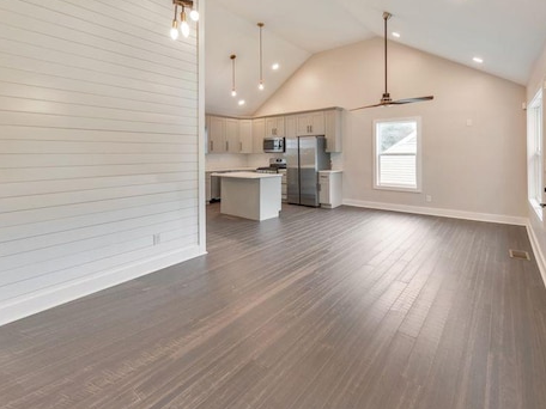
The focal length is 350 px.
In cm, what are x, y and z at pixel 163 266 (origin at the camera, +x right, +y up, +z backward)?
(-125, -71, -401)

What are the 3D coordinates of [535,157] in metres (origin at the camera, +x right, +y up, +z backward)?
(3.75, 0.67, -4.87)

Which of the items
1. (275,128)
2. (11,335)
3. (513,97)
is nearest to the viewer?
(11,335)

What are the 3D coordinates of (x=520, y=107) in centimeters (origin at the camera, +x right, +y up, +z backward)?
(428, 168, -594)

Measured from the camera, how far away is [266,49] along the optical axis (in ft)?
26.9

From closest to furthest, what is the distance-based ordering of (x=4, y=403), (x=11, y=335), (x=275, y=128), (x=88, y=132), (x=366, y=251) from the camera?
(x=4, y=403) < (x=11, y=335) < (x=88, y=132) < (x=366, y=251) < (x=275, y=128)

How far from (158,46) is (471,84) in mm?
5617

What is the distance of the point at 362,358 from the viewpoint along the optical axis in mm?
2122

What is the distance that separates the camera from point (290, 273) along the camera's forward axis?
376 cm

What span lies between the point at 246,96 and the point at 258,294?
289 inches

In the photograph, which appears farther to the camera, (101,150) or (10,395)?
(101,150)

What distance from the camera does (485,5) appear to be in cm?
335

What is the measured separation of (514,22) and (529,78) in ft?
7.18

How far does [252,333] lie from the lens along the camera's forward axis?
247 centimetres

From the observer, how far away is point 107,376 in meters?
2.02

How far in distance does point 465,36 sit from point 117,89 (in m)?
4.28

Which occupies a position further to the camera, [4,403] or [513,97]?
[513,97]

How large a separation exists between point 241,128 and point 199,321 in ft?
26.7

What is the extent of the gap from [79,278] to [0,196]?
949mm

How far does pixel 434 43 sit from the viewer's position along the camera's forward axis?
576 cm

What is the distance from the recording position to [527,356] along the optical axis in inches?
81.2

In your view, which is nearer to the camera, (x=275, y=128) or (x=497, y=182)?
(x=497, y=182)

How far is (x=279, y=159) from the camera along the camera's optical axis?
31.6 ft
